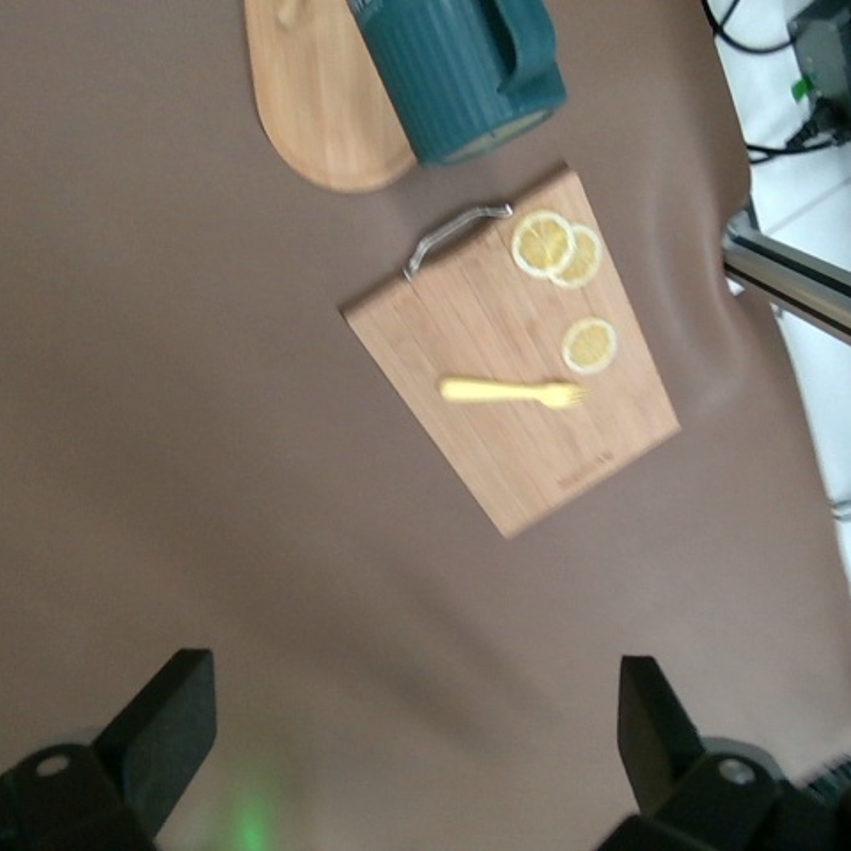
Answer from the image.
[request] How far do the fingertips need to slide left or right to match up with the cup at pixel column 458, row 71, in mm?
[reply] 9 mm to the right
[request] For the cup at pixel column 458, row 71, give the up-or-down offset from the gripper's boresight in the wrist image. [mm]
[reply] 201 mm up
[request] how far ahead along the gripper direction is the cup at pixel column 458, row 71
[mm]
[reply] 137 mm
